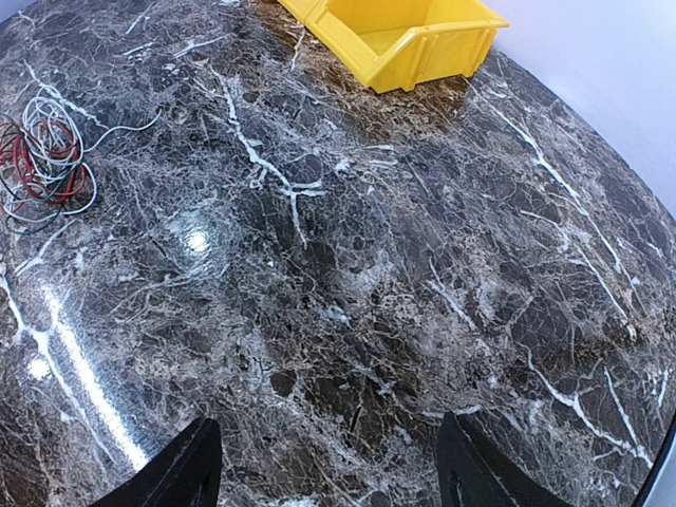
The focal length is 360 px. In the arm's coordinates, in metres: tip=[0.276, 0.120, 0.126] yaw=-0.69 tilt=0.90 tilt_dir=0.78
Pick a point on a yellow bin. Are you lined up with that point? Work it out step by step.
Yellow bin: pixel (391, 31)
Where the gripper would land if lowered vertically: (306, 426)
Gap right in the image ≈ 0.090 m
Gap up in the image ≈ 0.411 m
Image right, in the arm's axes = (cos(yaw), sin(yaw)) = (cos(-0.69), sin(-0.69)) = (0.771, -0.637)
Image up, in the arm's axes = (-sin(yaw), cos(yaw)) = (0.637, 0.771)
Move = gap right * image right + gap up * image up = 0.090 * (0.771, -0.637) + 0.411 * (0.637, 0.771) = (0.331, 0.260) m
Goal = tip + move = (0.276, 0.120) + (0.331, 0.260) = (0.607, 0.380) m
Distance to move = sqrt(0.331^2 + 0.260^2) = 0.421 m
Lined up (within 0.02 m)? 0.421 >= 0.02, so no
